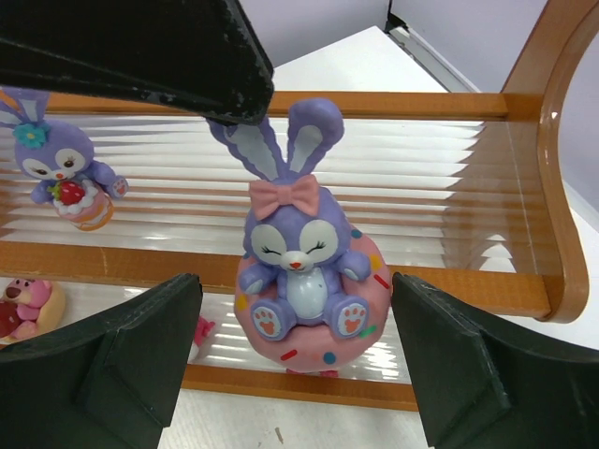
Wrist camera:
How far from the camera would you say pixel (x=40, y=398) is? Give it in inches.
2
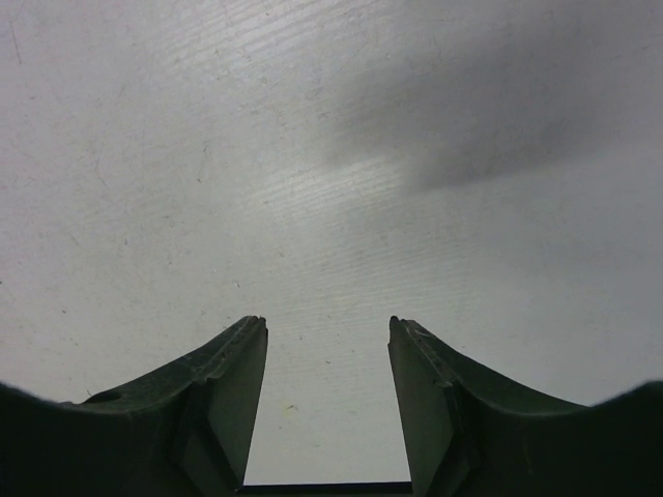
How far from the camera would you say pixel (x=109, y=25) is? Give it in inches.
7
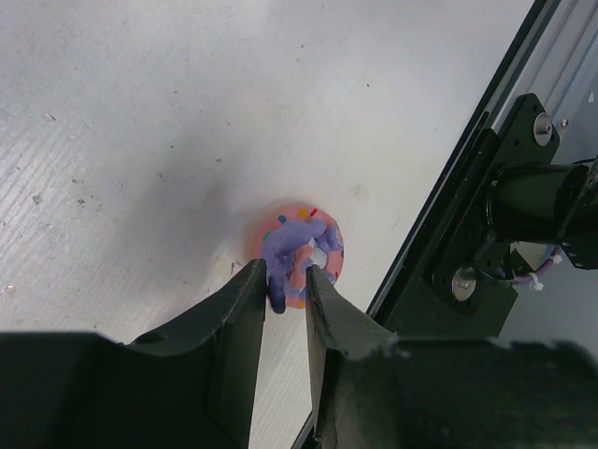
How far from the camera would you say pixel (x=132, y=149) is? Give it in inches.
7
